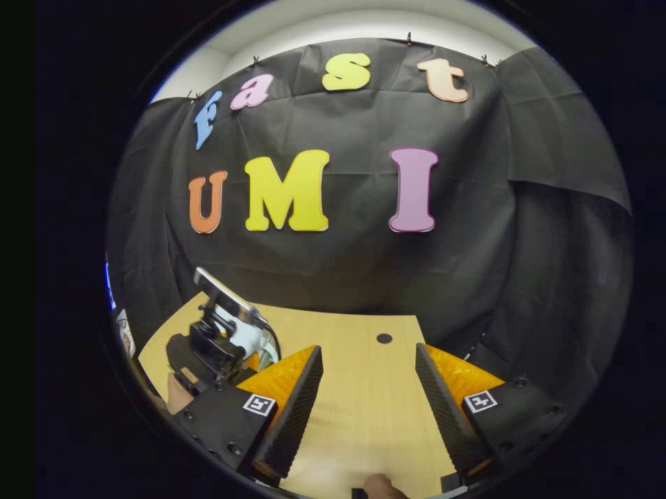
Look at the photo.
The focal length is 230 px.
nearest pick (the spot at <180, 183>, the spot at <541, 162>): the spot at <541, 162>
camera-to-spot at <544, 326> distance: 55.6 centimetres
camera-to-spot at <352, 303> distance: 86.9 centimetres
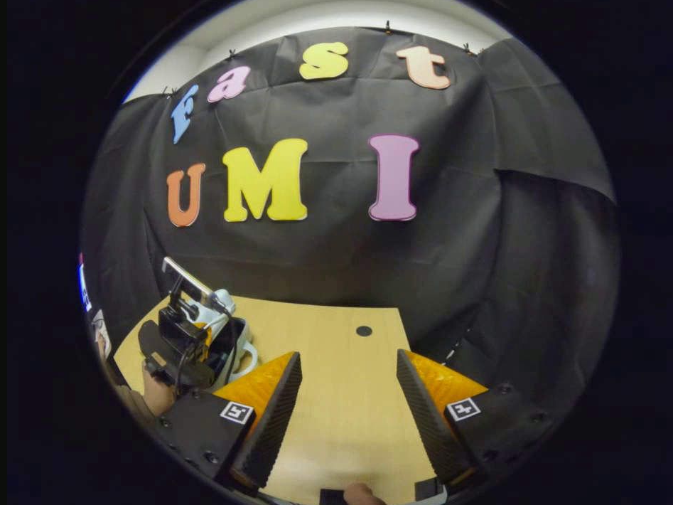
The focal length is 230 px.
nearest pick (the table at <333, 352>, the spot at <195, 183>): the table at <333, 352>
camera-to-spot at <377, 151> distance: 69.8 centimetres
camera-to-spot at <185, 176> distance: 84.3 centimetres
